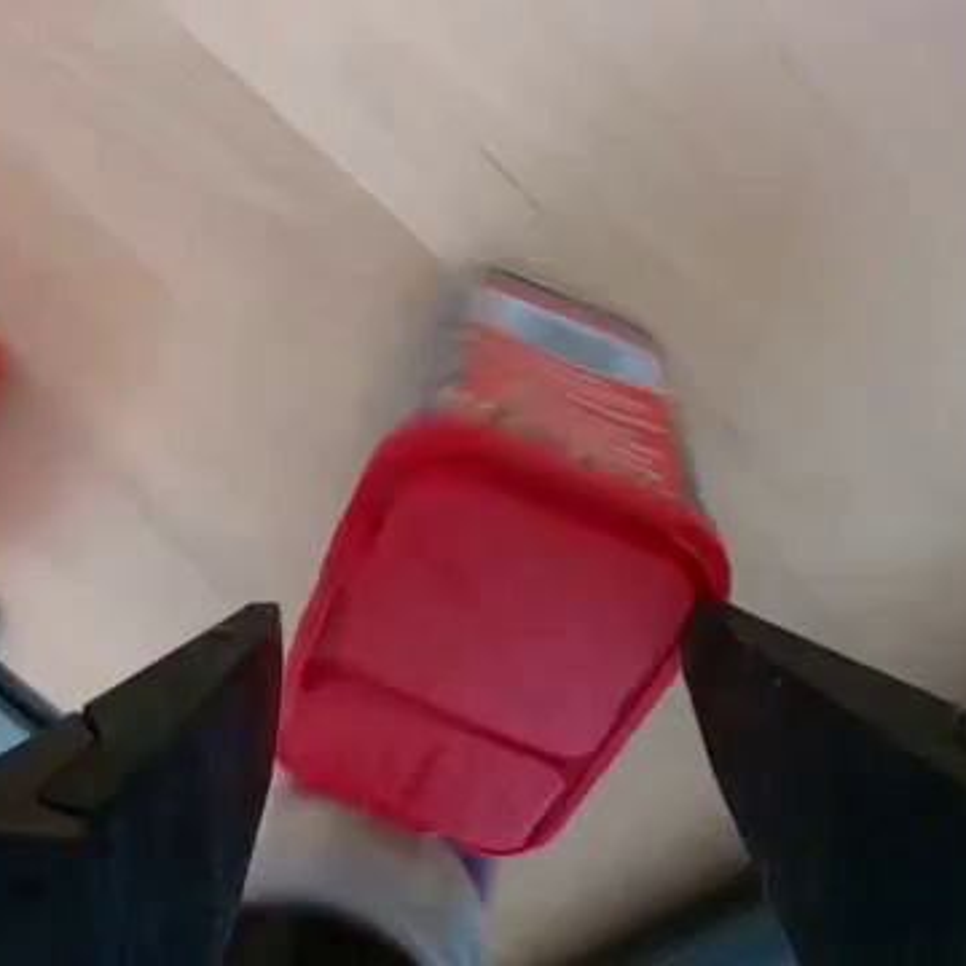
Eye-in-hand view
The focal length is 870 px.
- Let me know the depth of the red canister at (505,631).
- 11 cm
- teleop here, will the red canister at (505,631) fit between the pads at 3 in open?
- Yes
